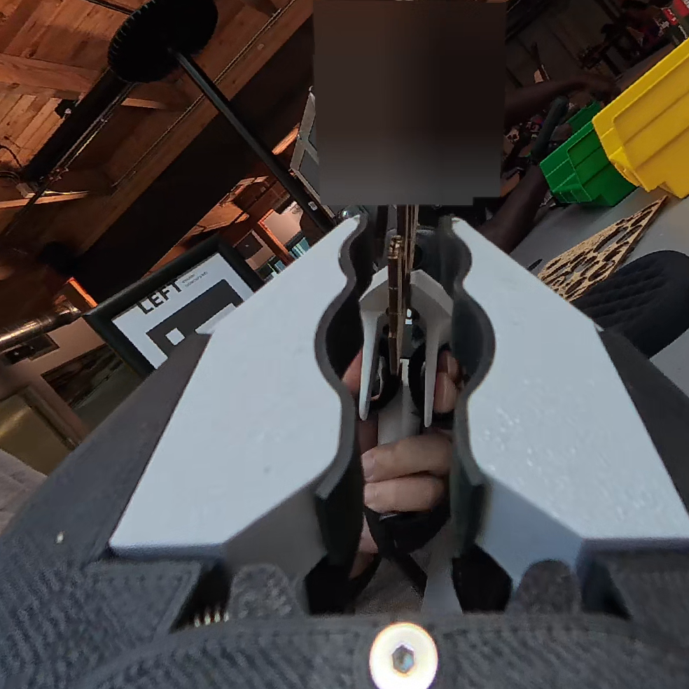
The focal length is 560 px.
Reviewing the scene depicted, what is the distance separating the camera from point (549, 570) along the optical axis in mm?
62

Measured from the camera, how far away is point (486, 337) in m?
0.09

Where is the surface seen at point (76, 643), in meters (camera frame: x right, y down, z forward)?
(-0.025, 0.028, 0.063)

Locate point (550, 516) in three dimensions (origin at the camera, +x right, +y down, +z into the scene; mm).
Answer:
(25, 19, 66)

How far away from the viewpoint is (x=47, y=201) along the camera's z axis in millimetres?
5210

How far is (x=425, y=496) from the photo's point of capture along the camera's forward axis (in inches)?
11.05

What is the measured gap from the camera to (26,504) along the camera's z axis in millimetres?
77

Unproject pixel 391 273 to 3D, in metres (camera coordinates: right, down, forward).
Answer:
(0.017, -0.025, 0.183)

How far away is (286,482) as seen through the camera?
0.07 m

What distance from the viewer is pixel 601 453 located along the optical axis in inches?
2.86

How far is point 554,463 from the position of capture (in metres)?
0.07

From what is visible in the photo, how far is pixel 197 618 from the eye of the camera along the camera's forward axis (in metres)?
0.07
